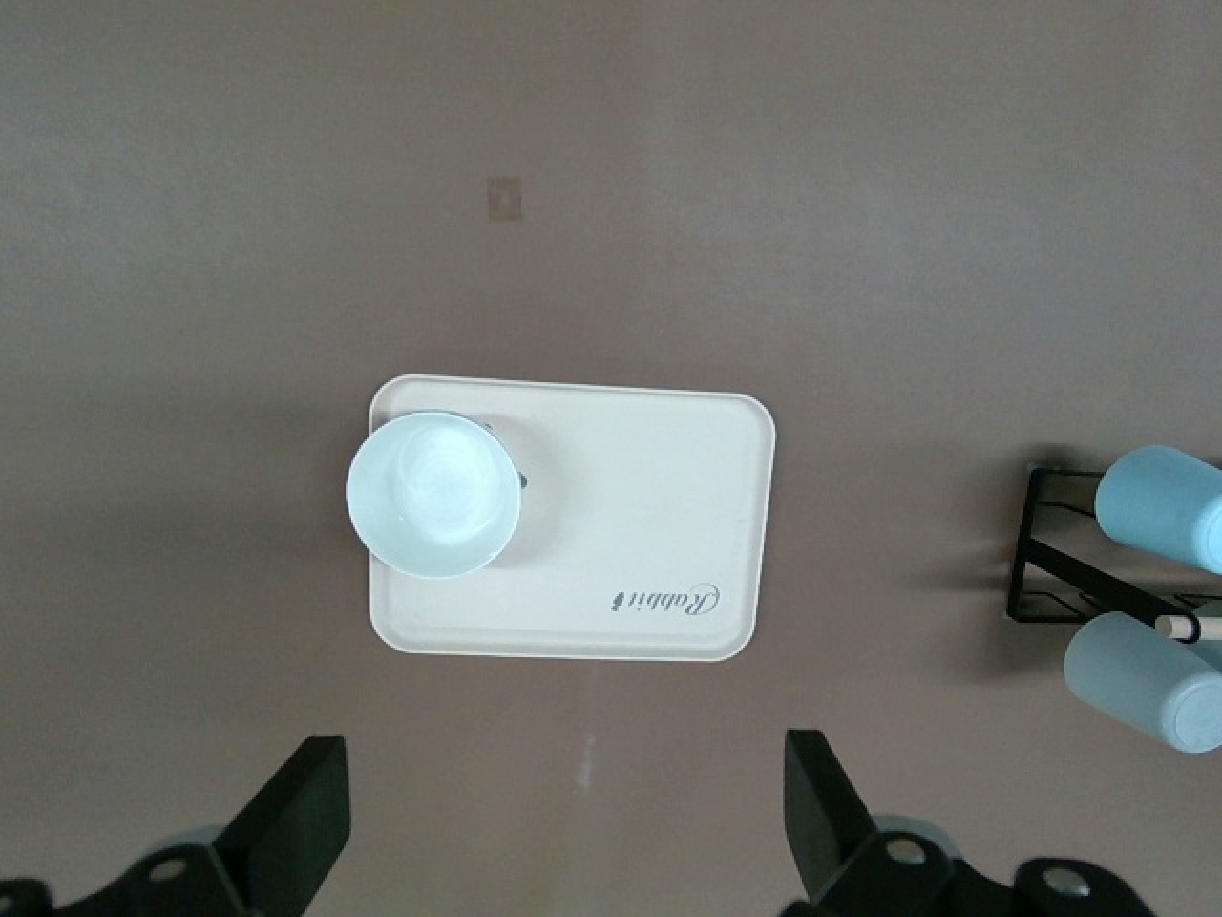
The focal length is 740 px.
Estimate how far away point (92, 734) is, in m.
0.592
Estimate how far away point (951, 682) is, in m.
0.639
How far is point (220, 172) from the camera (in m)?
0.514
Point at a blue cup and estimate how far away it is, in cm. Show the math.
Position in the image: (1167, 507)
Opposite edges: (1152, 552), (1183, 454)
Apparent span = sqrt((1183 - 1152)**2 + (552 - 454)**2) = 103 px
True span ~ 7.0 cm
Distance from the camera = focal length * true span / apparent span = 740 * 7.0 / 103 = 50.3 cm
